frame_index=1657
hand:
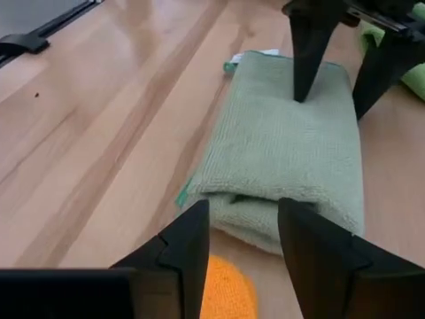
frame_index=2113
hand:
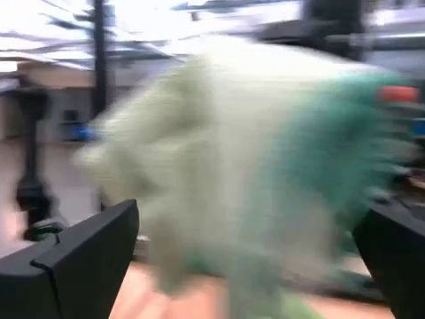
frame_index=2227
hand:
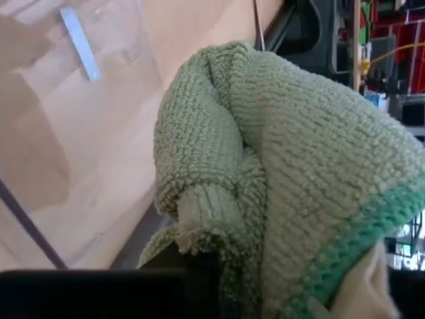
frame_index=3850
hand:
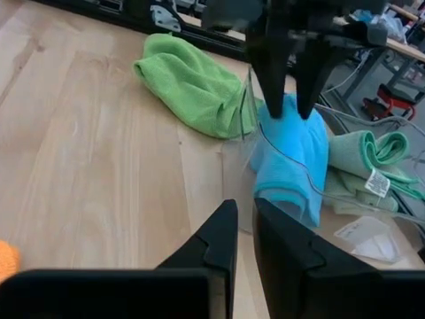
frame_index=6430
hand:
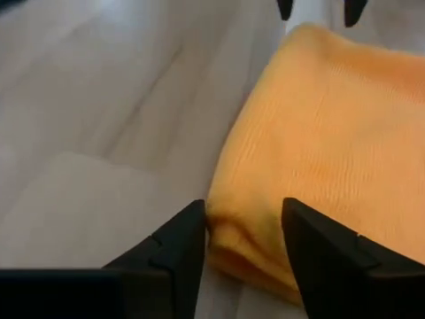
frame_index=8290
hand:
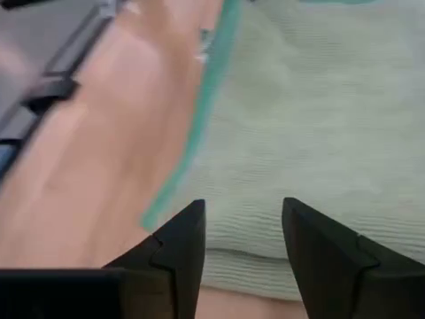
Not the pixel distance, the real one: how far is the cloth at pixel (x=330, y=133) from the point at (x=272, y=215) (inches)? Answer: approx. 2.8 in
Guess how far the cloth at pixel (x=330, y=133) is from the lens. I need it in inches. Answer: approx. 7.3 in
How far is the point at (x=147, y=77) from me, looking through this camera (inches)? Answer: approx. 11.0 in
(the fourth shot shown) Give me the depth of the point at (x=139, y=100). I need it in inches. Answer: approx. 15.1 in
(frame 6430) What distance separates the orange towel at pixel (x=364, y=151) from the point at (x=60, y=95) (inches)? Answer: approx. 6.6 in
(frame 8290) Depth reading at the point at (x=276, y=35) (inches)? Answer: approx. 10.2 in
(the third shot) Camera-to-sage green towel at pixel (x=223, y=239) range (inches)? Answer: approx. 2.5 in
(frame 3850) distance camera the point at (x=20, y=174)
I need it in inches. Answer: approx. 9.7 in
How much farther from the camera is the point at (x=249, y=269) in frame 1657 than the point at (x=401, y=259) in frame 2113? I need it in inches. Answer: 3.1 in
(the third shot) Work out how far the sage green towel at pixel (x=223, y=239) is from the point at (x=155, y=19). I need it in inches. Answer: approx. 8.0 in
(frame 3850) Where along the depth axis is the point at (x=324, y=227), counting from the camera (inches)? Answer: approx. 13.1 in
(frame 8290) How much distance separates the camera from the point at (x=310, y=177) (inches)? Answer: approx. 6.7 in
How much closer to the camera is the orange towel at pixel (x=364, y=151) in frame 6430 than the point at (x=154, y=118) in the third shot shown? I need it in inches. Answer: 2.8 in
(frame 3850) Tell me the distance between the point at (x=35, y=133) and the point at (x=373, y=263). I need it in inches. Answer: approx. 15.2 in
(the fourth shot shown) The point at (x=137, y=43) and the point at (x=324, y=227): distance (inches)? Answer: approx. 16.6 in
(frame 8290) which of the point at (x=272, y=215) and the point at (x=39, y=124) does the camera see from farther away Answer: the point at (x=39, y=124)
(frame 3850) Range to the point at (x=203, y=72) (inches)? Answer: approx. 17.6 in
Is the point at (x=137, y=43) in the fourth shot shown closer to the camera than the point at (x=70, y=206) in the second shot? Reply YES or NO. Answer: YES
